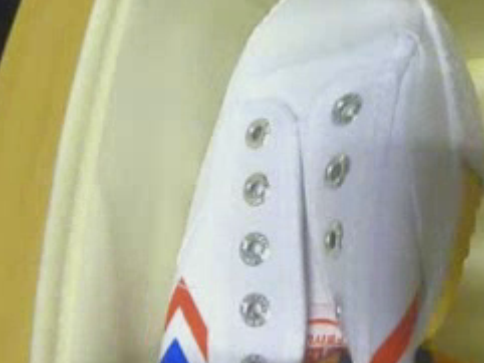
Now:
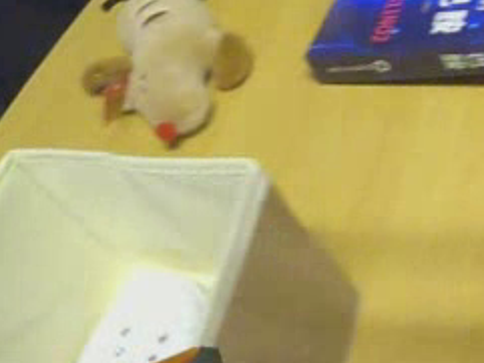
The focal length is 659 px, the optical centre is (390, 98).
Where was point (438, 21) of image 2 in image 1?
out of view
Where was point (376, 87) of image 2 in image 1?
out of view
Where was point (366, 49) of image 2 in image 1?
out of view
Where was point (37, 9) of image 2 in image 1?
out of view
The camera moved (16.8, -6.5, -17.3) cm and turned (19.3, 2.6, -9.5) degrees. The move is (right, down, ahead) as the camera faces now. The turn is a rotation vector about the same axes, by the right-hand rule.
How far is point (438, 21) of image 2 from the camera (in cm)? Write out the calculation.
In image 1: out of view, so can't triangulate
Depth by eye ~ 54.6 cm
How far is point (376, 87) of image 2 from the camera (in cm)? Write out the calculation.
In image 1: out of view, so can't triangulate
Depth by eye ~ 58.5 cm
